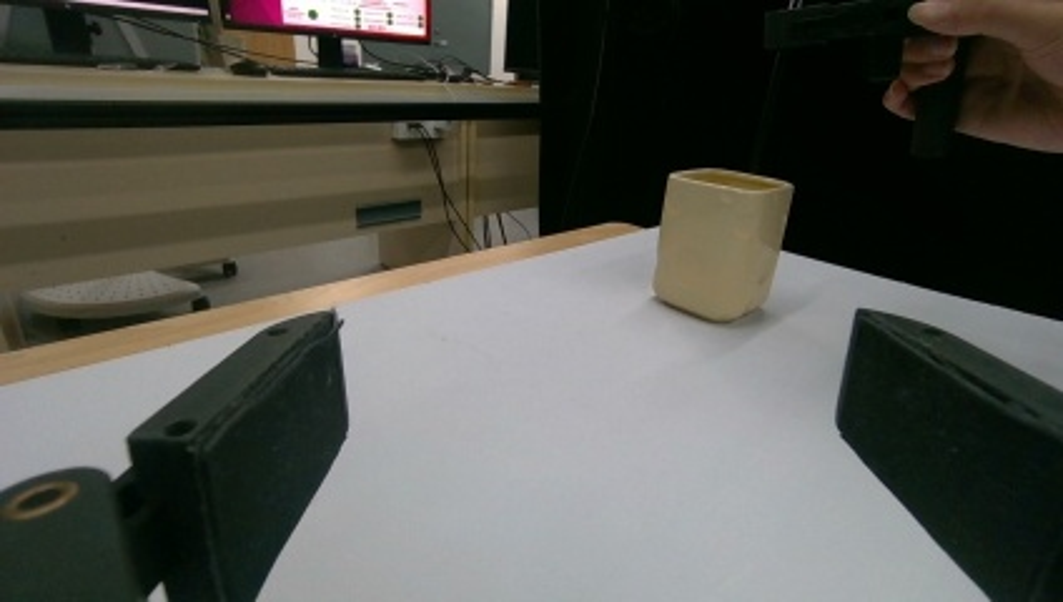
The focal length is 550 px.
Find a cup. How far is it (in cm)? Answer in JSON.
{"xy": [723, 244], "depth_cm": 41.3}
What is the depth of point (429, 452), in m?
0.28
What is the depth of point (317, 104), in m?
1.05
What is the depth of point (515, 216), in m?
2.05
